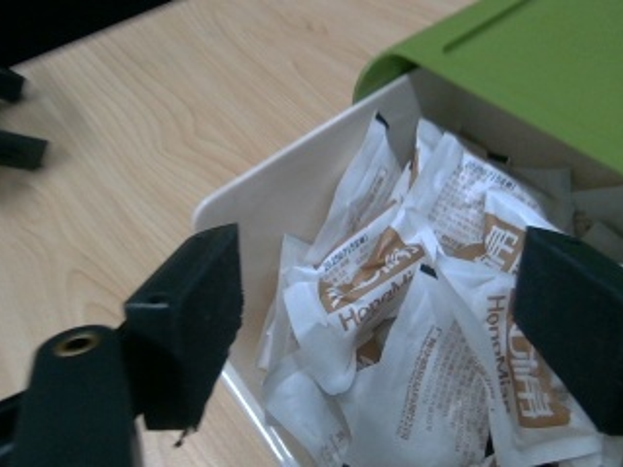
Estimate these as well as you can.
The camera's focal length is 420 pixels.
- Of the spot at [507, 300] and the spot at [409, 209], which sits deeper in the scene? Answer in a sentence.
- The spot at [409, 209] sits farther back.
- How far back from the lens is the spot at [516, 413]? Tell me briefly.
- Roughly 123 mm.
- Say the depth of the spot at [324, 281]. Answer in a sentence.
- That's 143 mm.
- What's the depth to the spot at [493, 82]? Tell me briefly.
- Close to 132 mm.
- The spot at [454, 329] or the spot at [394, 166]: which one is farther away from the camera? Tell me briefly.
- The spot at [394, 166], by depth.
